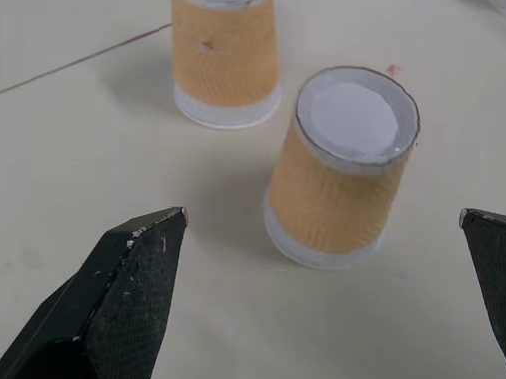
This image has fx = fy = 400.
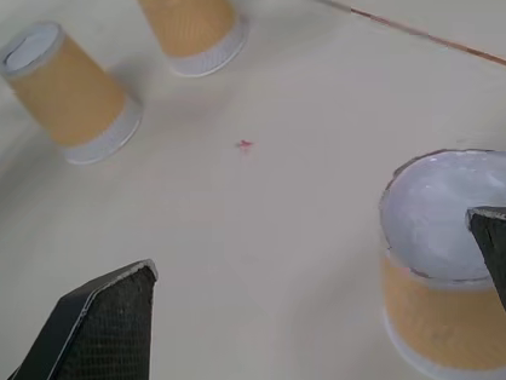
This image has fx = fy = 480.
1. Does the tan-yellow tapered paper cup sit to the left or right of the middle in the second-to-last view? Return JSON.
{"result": "right"}
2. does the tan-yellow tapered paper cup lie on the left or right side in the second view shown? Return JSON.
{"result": "left"}
